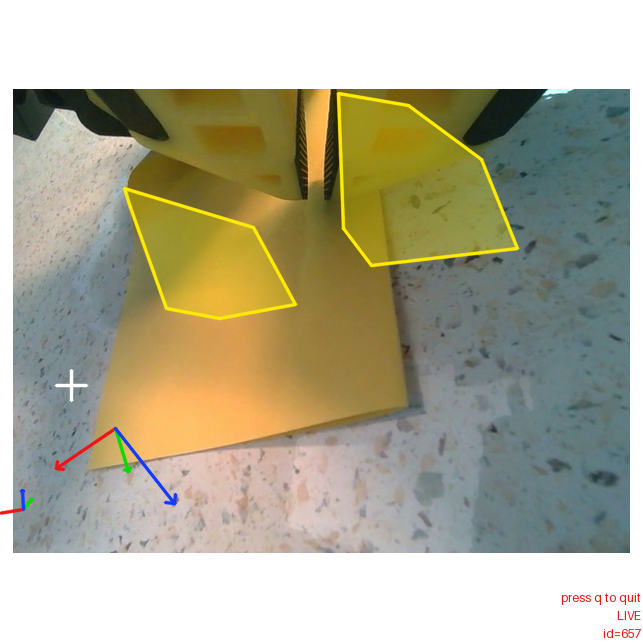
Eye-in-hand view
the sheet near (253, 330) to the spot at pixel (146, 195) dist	10 centimeters.
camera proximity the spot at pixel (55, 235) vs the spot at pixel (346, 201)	The spot at pixel (346, 201).
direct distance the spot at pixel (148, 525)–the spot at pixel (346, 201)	9 centimeters.
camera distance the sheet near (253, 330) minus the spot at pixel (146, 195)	-6 centimeters.
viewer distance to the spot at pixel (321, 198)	9 centimeters.
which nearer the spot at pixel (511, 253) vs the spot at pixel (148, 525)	The spot at pixel (511, 253).
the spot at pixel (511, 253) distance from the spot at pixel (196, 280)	8 centimeters.
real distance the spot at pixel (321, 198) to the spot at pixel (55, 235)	18 centimeters.
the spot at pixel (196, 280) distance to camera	11 centimeters.
